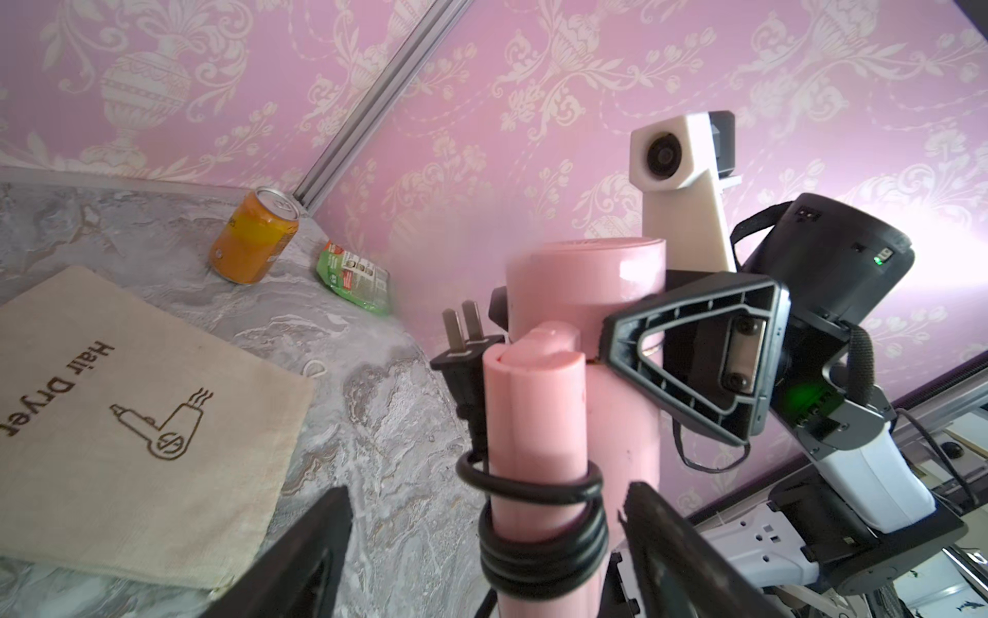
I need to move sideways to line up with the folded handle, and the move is 1.2 cm right.
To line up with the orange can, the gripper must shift left.
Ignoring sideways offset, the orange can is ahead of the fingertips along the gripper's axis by 34.4 cm.
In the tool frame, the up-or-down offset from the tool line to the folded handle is 1.9 cm up.
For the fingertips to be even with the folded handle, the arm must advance 1.3 cm.
